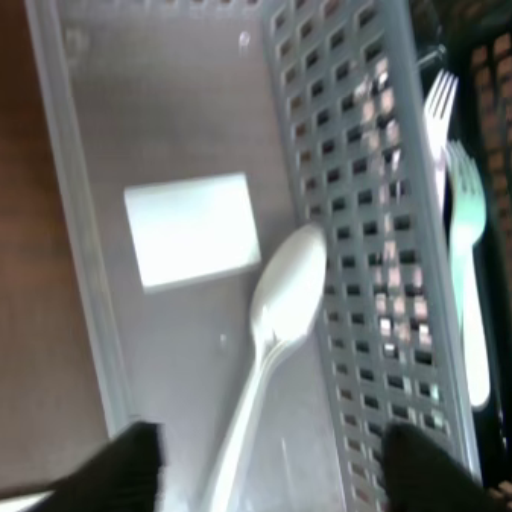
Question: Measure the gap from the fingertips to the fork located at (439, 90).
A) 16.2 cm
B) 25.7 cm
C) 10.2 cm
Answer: B

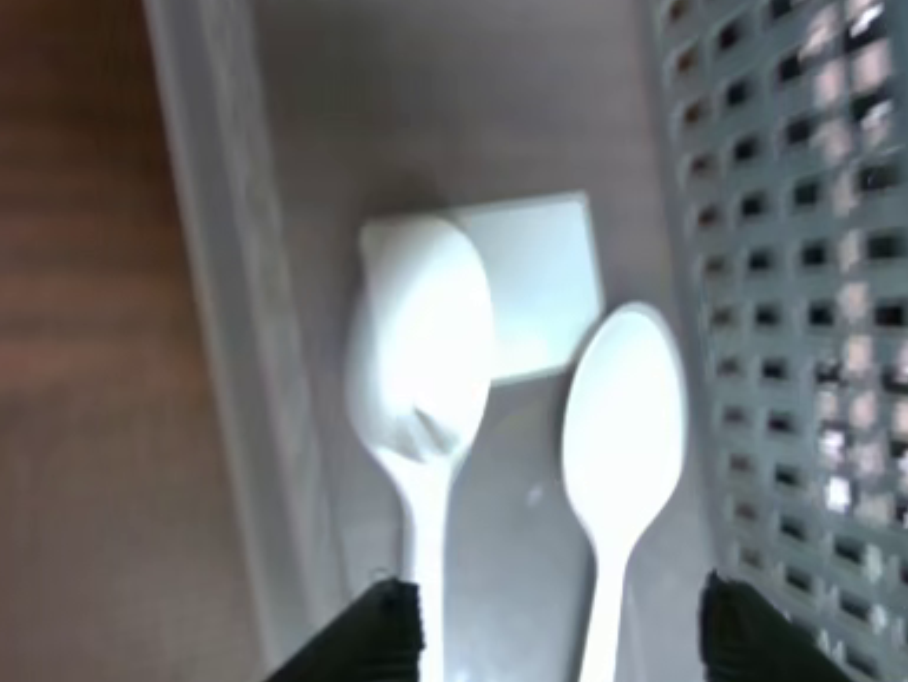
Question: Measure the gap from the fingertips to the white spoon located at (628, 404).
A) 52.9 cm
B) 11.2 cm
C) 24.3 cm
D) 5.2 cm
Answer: B

